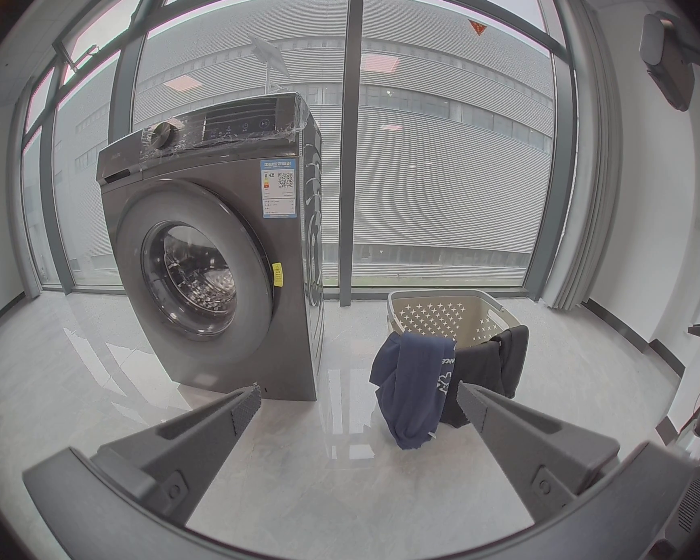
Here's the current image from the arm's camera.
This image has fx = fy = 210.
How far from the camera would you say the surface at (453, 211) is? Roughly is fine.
118 cm, roughly.
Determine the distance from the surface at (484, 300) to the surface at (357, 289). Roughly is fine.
Estimated: 79 cm.
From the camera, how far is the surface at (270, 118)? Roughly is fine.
The depth is 30 cm.
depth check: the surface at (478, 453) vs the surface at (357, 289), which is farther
The surface at (357, 289), I'd say.
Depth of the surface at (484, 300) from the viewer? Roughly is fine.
Looks like 65 cm.
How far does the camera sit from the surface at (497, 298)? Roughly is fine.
It's roughly 136 cm from the lens.
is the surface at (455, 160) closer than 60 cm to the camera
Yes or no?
No.
